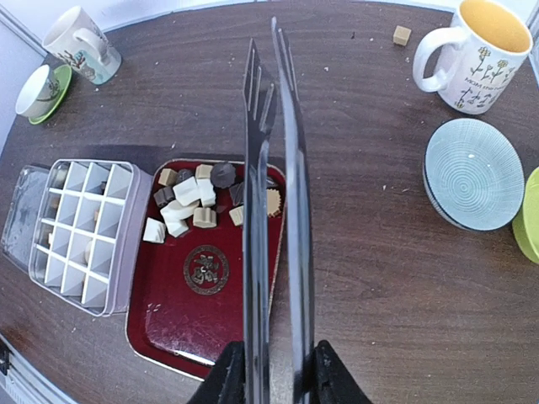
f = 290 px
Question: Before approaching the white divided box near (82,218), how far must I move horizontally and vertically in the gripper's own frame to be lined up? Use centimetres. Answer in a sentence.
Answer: Aligning the claw with the white divided box near (82,218) in the end effector's frame takes 24.8 centimetres to the left and 6.0 centimetres down.

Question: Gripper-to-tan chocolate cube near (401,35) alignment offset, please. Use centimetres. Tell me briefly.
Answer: Just 16.9 centimetres to the right and 16.3 centimetres up.

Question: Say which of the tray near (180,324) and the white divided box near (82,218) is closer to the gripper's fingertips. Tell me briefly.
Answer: Nearer: the tray

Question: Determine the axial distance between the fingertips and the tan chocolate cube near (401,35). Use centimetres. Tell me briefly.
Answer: 31.5 centimetres more.

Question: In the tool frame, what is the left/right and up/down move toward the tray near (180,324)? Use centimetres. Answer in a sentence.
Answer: To center the tray near (180,324) on the tool axis, the gripper moves 10.7 centimetres to the left and 15.9 centimetres down.

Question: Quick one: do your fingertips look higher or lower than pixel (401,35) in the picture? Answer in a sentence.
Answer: The fingertips are lower in the picture.

